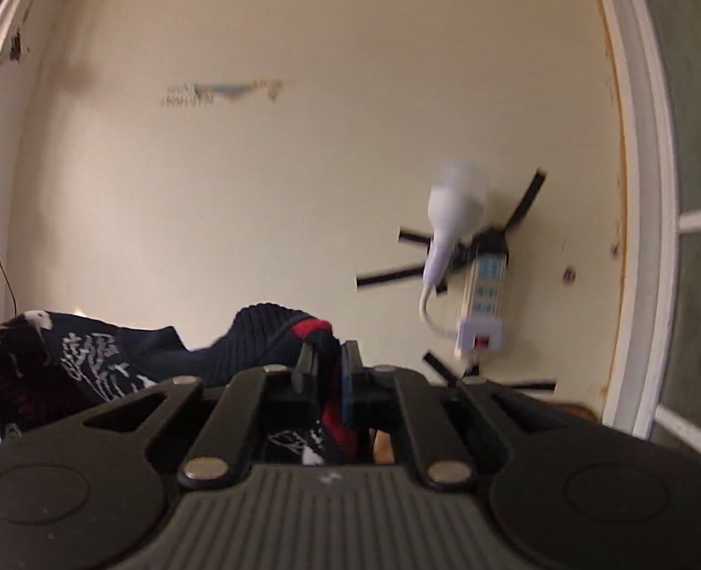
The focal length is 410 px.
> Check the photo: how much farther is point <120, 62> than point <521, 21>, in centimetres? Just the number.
10.2
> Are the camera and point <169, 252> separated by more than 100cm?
no
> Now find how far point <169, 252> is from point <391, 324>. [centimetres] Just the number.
42.0
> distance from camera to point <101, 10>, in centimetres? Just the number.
70.8
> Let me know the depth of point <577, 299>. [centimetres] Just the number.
60.9
